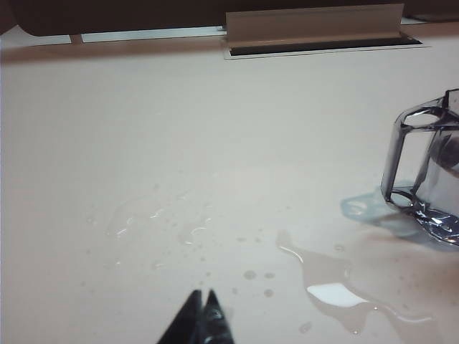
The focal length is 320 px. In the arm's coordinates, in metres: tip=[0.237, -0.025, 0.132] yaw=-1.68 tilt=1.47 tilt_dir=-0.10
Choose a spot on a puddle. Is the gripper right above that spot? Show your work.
Puddle: at (337, 287)
Spot straight below the gripper: below the image
Error right in the image ≈ 0.074 m
Error up in the image ≈ 0.086 m
Image right, in the arm's axes = (cos(yaw), sin(yaw)) = (cos(-1.68), sin(-1.68)) = (-0.109, -0.994)
Image up, in the arm's axes = (-sin(yaw), cos(yaw)) = (0.994, -0.109)
Move = error right × image right + error up × image up = 0.074 × (-0.109, -0.994) + 0.086 × (0.994, -0.109) = (0.077, -0.083) m
Target = tip + move = (0.237, -0.025) + (0.077, -0.083) = (0.314, -0.108) m
Length of the move = √(0.077² + (-0.083)²) = 0.113 m
Lined up (within 0.02 m)? 0.113 ≥ 0.02, so no
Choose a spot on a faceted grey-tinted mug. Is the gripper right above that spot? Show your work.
Faceted grey-tinted mug: at (423, 173)
Spot straight below the gripper: below the image
Error right in the image ≈ 0.148 m
Error up in the image ≈ 0.151 m
Image right, in the arm's axes = (cos(yaw), sin(yaw)) = (cos(-1.68), sin(-1.68)) = (-0.109, -0.994)
Image up, in the arm's axes = (-sin(yaw), cos(yaw)) = (0.994, -0.109)
Move = error right × image right + error up × image up = 0.148 × (-0.109, -0.994) + 0.151 × (0.994, -0.109) = (0.134, -0.164) m
Target = tip + move = (0.237, -0.025) + (0.134, -0.164) = (0.371, -0.189) m
Length of the move = √(0.134² + (-0.164)²) = 0.212 m
Lined up (within 0.02 m)? 0.212 ≥ 0.02, so no
